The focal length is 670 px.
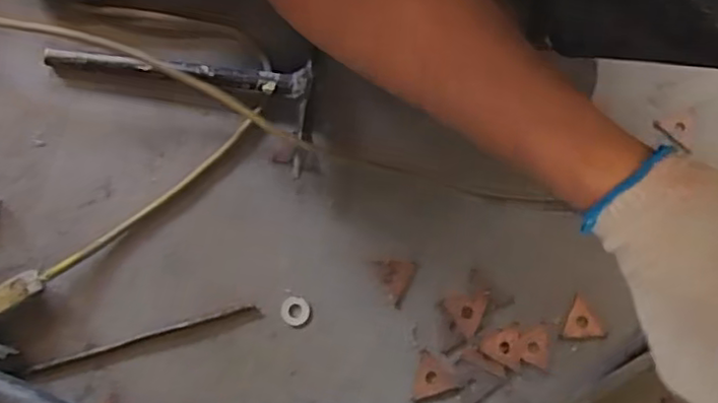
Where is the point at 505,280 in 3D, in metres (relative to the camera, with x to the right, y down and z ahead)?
(0.128, 0.068, 0.598)

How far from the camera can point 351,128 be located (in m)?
0.62

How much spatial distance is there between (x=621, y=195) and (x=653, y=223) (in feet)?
0.06

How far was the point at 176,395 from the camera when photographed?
560 millimetres

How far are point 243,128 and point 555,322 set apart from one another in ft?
1.05

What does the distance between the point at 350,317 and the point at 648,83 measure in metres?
0.36

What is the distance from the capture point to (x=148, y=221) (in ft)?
1.91

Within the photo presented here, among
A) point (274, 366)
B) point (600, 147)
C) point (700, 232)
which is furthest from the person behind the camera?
point (274, 366)

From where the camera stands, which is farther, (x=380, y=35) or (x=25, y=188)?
(x=25, y=188)

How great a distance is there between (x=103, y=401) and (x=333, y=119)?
11.89 inches

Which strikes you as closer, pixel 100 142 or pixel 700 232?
pixel 700 232

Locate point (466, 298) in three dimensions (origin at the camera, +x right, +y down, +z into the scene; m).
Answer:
(0.093, 0.082, 0.590)

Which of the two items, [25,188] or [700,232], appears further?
[25,188]

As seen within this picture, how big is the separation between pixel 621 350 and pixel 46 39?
57.7 centimetres

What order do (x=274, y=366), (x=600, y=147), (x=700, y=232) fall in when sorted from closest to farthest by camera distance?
(x=700, y=232) → (x=600, y=147) → (x=274, y=366)

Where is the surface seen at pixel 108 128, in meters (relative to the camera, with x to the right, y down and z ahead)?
(-0.225, -0.066, 0.595)

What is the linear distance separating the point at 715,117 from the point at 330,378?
0.46 meters

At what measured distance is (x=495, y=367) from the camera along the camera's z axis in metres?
0.58

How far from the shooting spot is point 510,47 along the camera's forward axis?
0.31 m

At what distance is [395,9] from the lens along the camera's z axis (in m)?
0.31

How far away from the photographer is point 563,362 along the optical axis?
0.59m

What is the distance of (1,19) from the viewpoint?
533 millimetres

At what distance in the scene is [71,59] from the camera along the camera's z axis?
1.966 feet
